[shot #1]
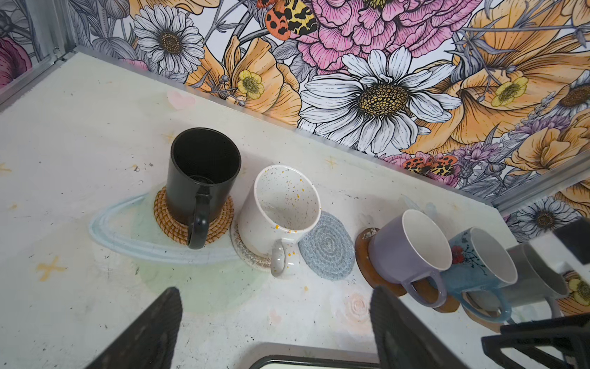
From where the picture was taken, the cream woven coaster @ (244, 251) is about 329 mm away.
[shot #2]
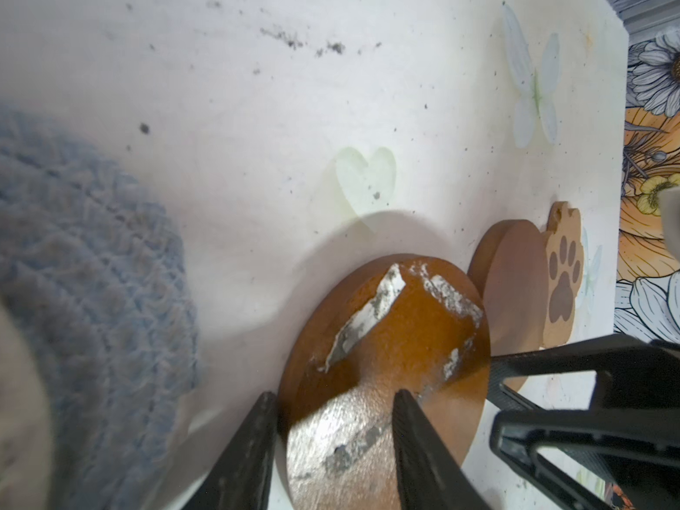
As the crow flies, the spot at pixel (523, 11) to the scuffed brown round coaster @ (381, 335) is 229 mm.
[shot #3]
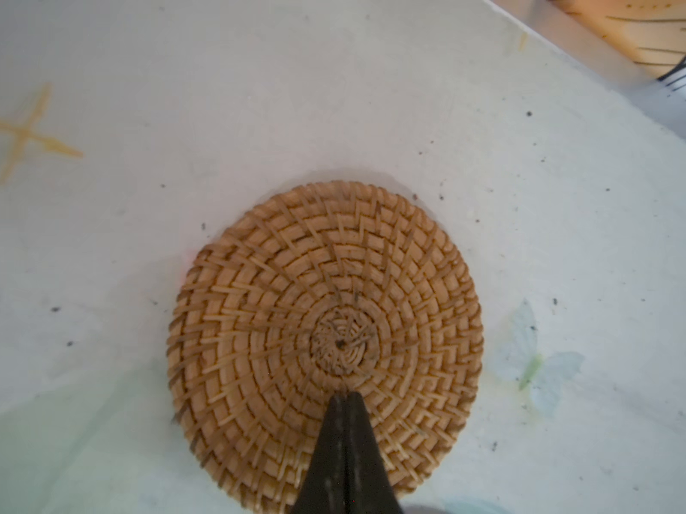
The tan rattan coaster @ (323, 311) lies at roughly 97 mm from the camera.
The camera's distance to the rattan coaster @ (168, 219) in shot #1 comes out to 304 mm.
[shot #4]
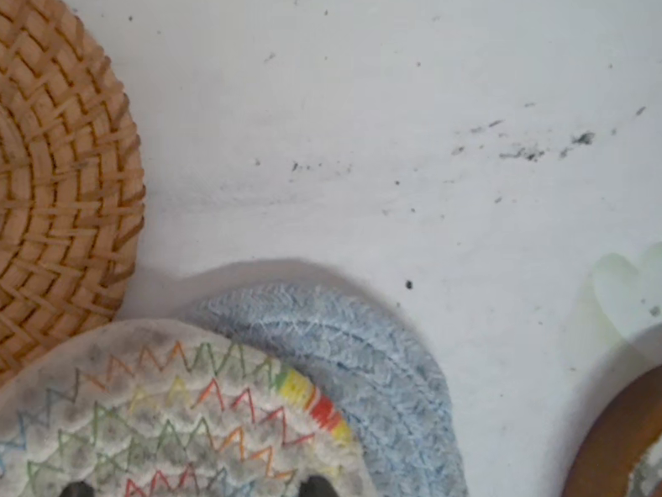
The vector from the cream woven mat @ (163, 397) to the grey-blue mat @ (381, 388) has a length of 57 mm.
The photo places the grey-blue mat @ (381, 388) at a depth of 153 mm.
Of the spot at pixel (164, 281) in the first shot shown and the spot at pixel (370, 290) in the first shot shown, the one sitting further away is the spot at pixel (370, 290) in the first shot shown.
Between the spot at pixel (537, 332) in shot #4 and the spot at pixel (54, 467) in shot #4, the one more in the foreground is the spot at pixel (54, 467) in shot #4.
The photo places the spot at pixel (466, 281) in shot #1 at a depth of 399 mm.
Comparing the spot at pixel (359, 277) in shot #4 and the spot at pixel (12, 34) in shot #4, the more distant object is the spot at pixel (359, 277) in shot #4.
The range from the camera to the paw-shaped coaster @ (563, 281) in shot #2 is 268 mm.
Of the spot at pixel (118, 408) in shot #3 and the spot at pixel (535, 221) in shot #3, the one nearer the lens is the spot at pixel (118, 408) in shot #3.
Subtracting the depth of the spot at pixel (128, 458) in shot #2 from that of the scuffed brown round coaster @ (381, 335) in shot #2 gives 36 mm.
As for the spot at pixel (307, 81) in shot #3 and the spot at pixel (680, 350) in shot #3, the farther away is the spot at pixel (680, 350) in shot #3.
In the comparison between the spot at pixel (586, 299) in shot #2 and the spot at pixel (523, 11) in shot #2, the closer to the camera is the spot at pixel (523, 11) in shot #2.
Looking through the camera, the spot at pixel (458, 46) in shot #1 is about 448 mm away.
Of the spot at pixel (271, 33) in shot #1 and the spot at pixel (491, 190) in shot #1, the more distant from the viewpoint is the spot at pixel (491, 190) in shot #1.
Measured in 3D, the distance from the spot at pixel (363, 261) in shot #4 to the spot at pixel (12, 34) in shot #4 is 103 mm.
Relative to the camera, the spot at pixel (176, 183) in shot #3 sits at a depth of 95 mm.
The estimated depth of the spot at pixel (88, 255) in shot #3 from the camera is 89 mm.
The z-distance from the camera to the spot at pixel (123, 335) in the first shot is 69 mm.
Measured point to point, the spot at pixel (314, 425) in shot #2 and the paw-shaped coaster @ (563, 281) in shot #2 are 274 mm apart.
